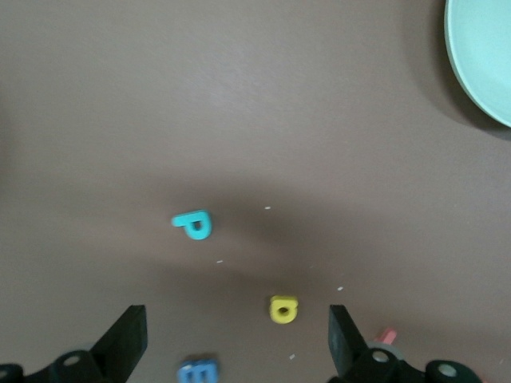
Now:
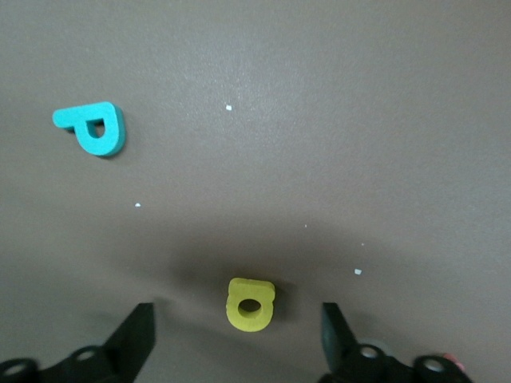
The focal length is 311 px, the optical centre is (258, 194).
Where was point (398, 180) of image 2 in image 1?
[360, 240]
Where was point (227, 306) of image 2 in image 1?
[272, 311]
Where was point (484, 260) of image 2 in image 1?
[406, 278]
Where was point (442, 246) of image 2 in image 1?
[384, 272]
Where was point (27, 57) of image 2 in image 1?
[153, 187]
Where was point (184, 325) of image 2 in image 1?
[248, 321]
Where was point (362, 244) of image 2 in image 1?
[342, 274]
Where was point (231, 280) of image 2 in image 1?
[273, 297]
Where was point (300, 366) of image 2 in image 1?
[311, 338]
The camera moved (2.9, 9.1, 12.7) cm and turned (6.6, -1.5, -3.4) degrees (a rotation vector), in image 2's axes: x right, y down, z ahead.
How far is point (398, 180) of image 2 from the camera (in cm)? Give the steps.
Same point in image 1: (360, 240)
Lens distortion: small
Without the rotation = (360, 240) rotated by (-6.6, 1.5, 3.4) degrees = (368, 284)
Shift in y = 284 - 180 = 104 px
Pixels from centre = 284 - 194 = 90 px
Depth = (focal length * move down - pixels from centre * move ahead) / shift = (311 * 9.1 - 90 * 12.7) / 104 = (2830.1 - 1143) / 104 = 1687.1 / 104 = 16.2 cm
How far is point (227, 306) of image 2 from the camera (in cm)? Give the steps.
Same point in image 1: (272, 311)
Lens distortion: small
Without the rotation = (272, 311) rotated by (-6.6, 1.5, 3.4) degrees = (273, 355)
Shift in y = 355 - 306 = 49 px
Pixels from centre = 355 - 194 = 161 px
Depth = (focal length * move down - pixels from centre * move ahead) / shift = (311 * 9.1 - 161 * 12.7) / 49 = (2830.1 - 2044.7) / 49 = 785.4 / 49 = 16.0 cm
